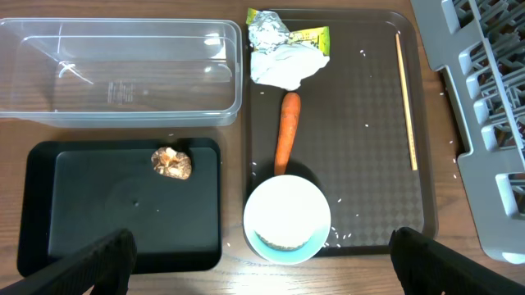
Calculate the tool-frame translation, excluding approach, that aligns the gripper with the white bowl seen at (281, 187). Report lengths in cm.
right by 2.4 / down by 14.2
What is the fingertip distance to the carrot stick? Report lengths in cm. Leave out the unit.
33.2
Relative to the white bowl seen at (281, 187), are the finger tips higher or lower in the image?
lower
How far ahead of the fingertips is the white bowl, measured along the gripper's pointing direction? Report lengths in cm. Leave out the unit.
24.1
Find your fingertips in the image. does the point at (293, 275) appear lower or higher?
lower
